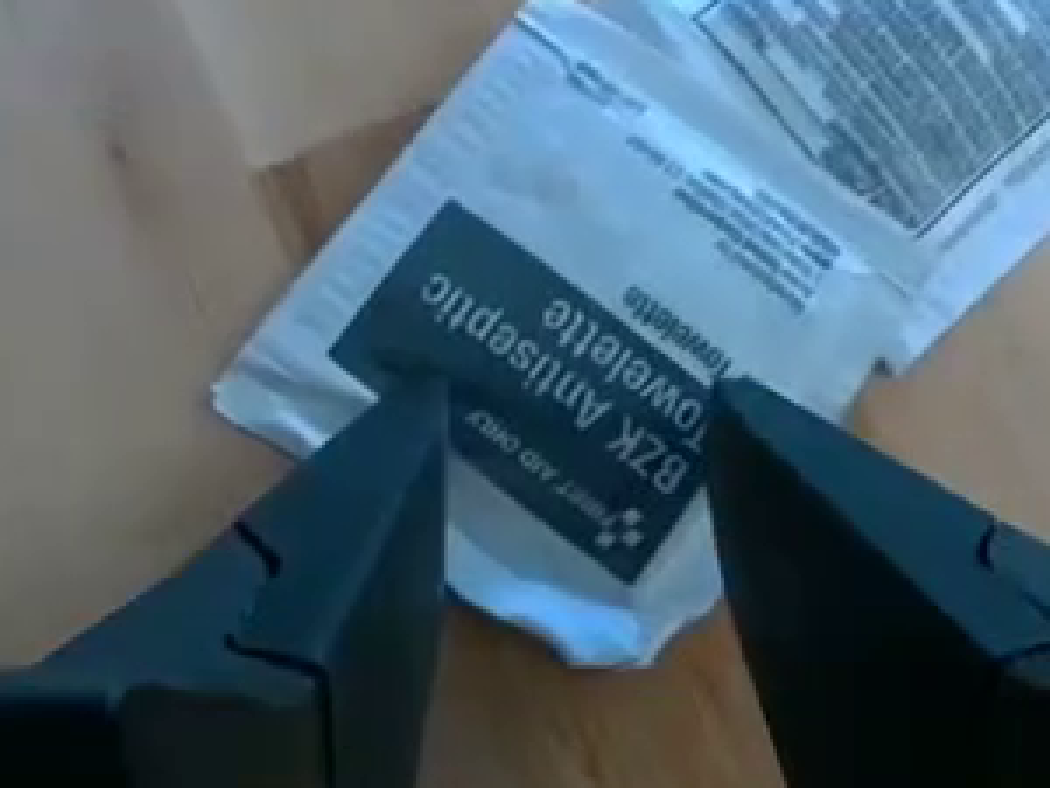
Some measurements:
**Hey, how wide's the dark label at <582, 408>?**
That'd be about 0.020 meters.

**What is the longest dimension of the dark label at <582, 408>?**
Approximately 0.036 meters.

